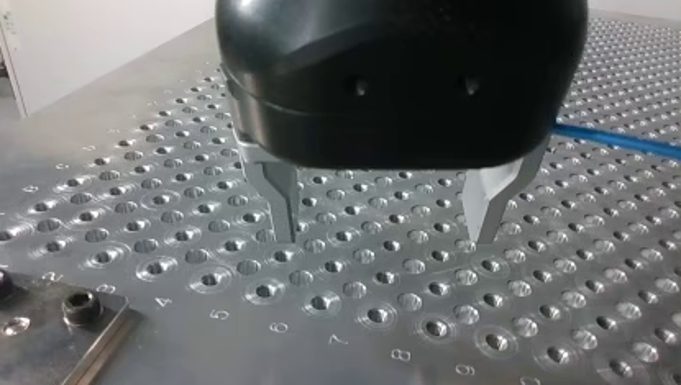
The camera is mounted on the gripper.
The depth of the point at <637, 230> minus the depth of the bolted plate seen at <50, 321> comes out to 8.0 cm.
For the point at <616, 94> versus the point at <74, 199>, closer to the camera is the point at <74, 199>.
The point at <95, 141> appears at a camera distance of 25.2 cm.
Straight-line distance, the point at <74, 199> to the bolted plate seen at <50, 321>: 7.6 cm.
In this photo, of the point at <360, 258> and the point at <566, 172>, the more distant one is the point at <566, 172>.
Along the camera's viewing axis, the point at <317, 248> is 19.7 cm out.
